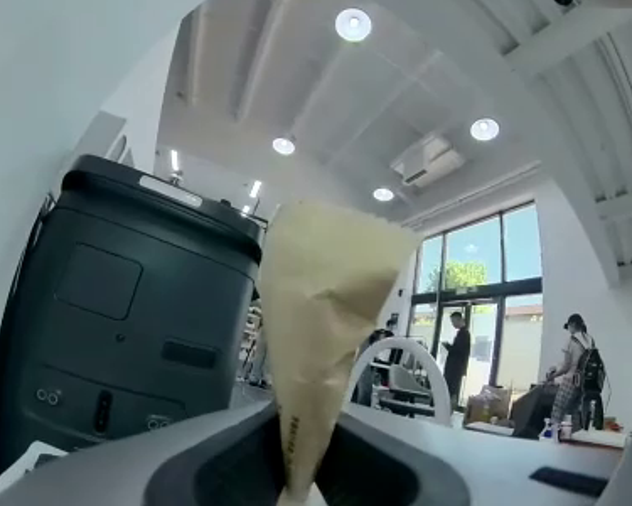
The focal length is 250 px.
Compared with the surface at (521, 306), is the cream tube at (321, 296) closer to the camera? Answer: yes
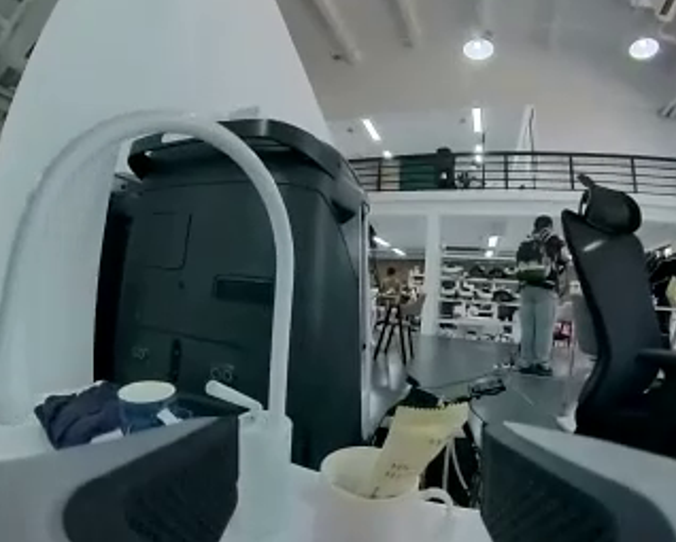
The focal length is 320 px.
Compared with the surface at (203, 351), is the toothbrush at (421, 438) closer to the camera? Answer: yes
